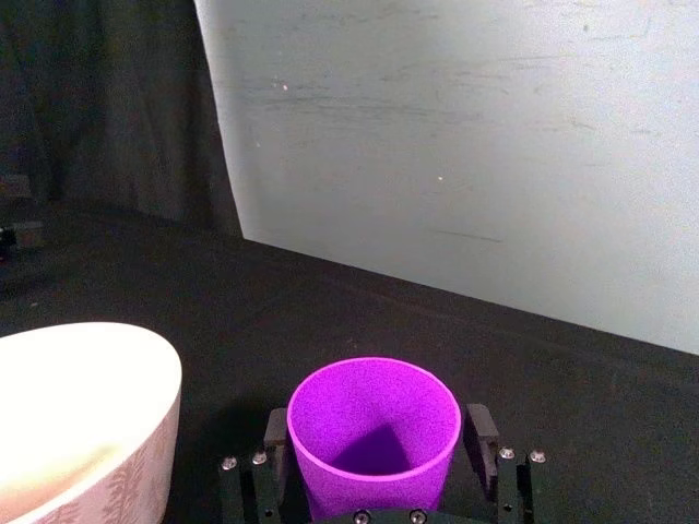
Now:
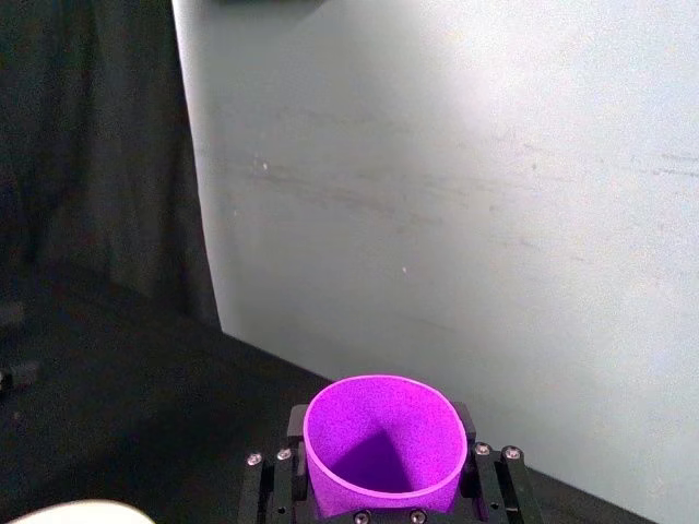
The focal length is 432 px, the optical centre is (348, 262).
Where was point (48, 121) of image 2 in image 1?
[60, 49]
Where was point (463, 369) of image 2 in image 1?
[512, 284]
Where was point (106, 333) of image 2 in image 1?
[126, 244]
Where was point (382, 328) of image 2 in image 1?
[420, 249]
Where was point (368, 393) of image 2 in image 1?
moved
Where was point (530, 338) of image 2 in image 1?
[587, 237]
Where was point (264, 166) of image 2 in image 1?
[284, 87]
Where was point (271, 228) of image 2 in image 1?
[295, 156]
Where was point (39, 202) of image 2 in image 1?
[59, 137]
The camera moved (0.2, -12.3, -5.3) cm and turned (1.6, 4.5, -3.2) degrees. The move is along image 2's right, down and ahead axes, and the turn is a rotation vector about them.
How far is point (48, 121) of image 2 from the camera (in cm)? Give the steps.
Match in image 1: (60, 49)
Lens distortion: small
With the camera's turn undone = (60, 49) rotated by (-1.6, -4.5, 3.2) degrees = (26, 35)
Shift in y = 35 - 121 = -86 px
Pixels from centre = 35 - 262 = -227 px
Depth = (focal length * move down - pixels from centre * move ahead) / shift = (432 * (-12.3) - (-227) * (-5.3)) / (-86) = (-5313.6 - 1203.1) / (-86) = -6516.7 / (-86) = 75.8 cm
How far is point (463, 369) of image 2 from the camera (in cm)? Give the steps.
Match in image 1: (512, 284)
Lens distortion: small
With the camera's turn undone = (512, 284) rotated by (-1.6, -4.5, 3.2) degrees = (473, 303)
Shift in y = 303 - 369 = -66 px
Pixels from centre = 303 - 262 = 41 px
Depth = (focal length * move down - pixels from centre * move ahead) / shift = (432 * (-12.3) - 41 * (-5.3)) / (-66) = (-5313.6 - (-217.3)) / (-66) = -5096.3 / (-66) = 77.2 cm
